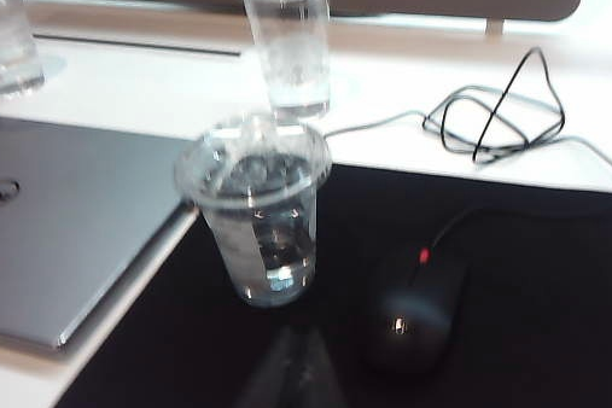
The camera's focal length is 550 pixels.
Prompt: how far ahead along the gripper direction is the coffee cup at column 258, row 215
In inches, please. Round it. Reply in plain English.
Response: Depth-wise, along the approach, the coffee cup at column 258, row 215 lies in front of the fingers by 7in.

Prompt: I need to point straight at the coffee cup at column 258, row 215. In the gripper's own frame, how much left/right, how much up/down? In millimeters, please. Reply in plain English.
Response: In the gripper's frame, pointing the fingers straight at the coffee cup at column 258, row 215 calls for a shift of 51mm to the left and 123mm down.

